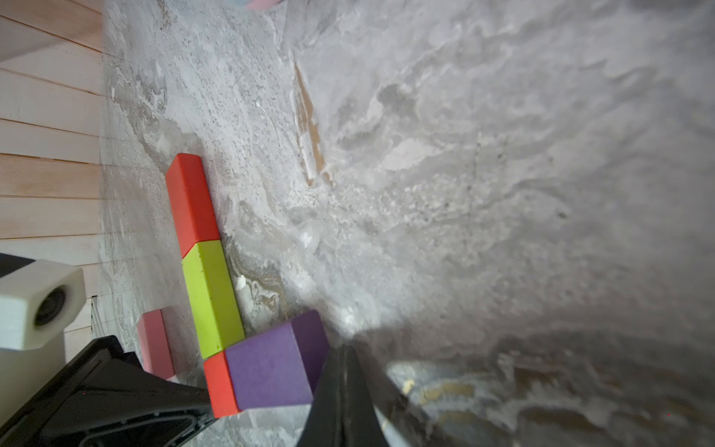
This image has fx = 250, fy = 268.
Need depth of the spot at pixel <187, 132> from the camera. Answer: 19.1 centimeters
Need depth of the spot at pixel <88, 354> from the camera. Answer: 16.4 centimeters
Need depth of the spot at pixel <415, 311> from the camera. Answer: 8.1 centimeters
